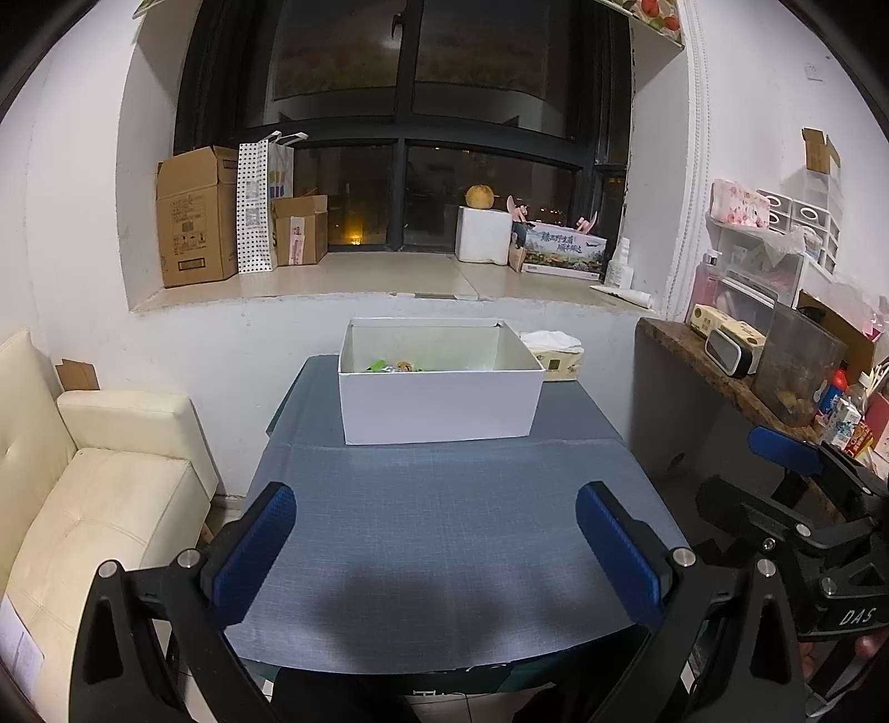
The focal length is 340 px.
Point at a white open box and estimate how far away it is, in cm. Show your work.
Location: (439, 404)
Edges: (338, 382), (543, 376)
Span in pixels = √((543 − 338)² + (382 − 376)²) = 205 px
Real span ≈ 28.1 cm
Depth = focal length × real span ÷ span in pixels = 340 × 28.1 ÷ 205 = 46.6 cm
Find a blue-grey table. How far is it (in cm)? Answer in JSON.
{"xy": [445, 529], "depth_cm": 37.2}
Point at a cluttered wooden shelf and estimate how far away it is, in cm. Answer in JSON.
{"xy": [685, 347], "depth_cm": 64.3}
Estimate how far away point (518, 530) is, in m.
0.375
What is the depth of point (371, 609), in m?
0.278
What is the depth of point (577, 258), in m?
1.015
